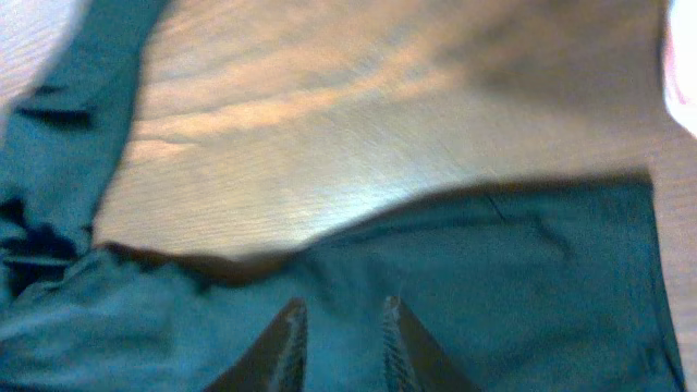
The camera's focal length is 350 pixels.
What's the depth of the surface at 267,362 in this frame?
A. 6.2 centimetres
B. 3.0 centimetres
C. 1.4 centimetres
A. 6.2 centimetres
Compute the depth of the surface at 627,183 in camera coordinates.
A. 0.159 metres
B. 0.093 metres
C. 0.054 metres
A. 0.159 metres
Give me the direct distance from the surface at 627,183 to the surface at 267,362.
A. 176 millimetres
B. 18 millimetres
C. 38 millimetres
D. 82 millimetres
A. 176 millimetres
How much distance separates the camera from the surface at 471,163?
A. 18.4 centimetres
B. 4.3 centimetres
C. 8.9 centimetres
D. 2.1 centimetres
A. 18.4 centimetres
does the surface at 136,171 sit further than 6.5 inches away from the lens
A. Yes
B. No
A. Yes
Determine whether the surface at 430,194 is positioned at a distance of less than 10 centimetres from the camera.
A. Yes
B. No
B. No
